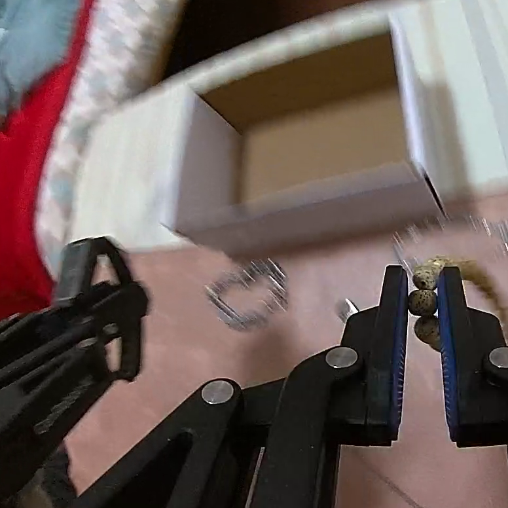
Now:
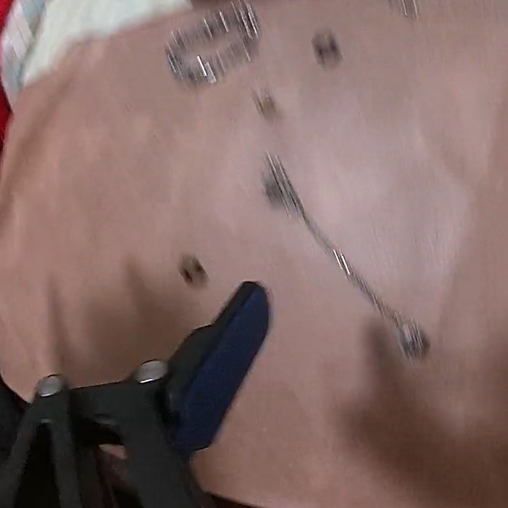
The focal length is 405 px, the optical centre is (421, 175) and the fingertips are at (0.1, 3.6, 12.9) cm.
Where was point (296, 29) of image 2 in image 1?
[318, 286]
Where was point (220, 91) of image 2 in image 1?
[262, 337]
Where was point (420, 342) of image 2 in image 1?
out of view
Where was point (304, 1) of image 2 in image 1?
[322, 259]
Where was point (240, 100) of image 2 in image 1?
[282, 346]
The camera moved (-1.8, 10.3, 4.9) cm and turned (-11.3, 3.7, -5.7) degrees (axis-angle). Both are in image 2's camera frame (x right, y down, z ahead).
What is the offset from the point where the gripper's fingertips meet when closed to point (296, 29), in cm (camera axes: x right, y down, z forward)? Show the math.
Same point in image 1: (318, 286)
Lens distortion: too large to triangulate
Estimated depth ≈ 22.3 cm
Right of the camera ≈ -7.5 cm
Down from the camera ≈ -8.7 cm
Offset = (right, down, depth) − fingertips = (-7.5, -8.7, 22.3) − (0.1, 3.6, 12.9) = (-7.6, -12.3, 9.4) cm
Between the fingers? no
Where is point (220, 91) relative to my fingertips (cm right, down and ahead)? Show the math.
Same point in image 1: (262, 337)
Lens distortion: too large to triangulate
Estimated depth ≈ 21.9 cm
Right of the camera ≈ -12.2 cm
Down from the camera ≈ -5.0 cm
Offset = (right, down, depth) − fingertips = (-12.2, -5.0, 21.9) − (0.1, 3.6, 12.9) = (-12.3, -8.6, 9.0) cm
Between the fingers? no
